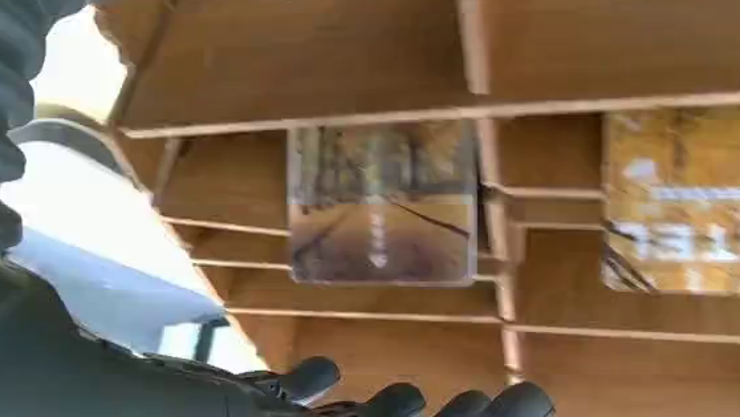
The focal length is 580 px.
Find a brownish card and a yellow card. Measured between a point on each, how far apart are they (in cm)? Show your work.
Brownish card: at (381, 199), depth ≈ 16.4 cm
Yellow card: at (736, 199), depth ≈ 13.4 cm
Offset in the image plane ≈ 8.5 cm
Depth offset = 16.4 - 13.4 = 3.0 cm
Straight-line distance = sqrt(offset in the image plane^2 + depth offset^2) = sqrt(8.5^2 + 3.0^2) = 9.0 cm
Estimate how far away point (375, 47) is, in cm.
14.8
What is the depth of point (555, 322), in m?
0.18
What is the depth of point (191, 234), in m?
0.19
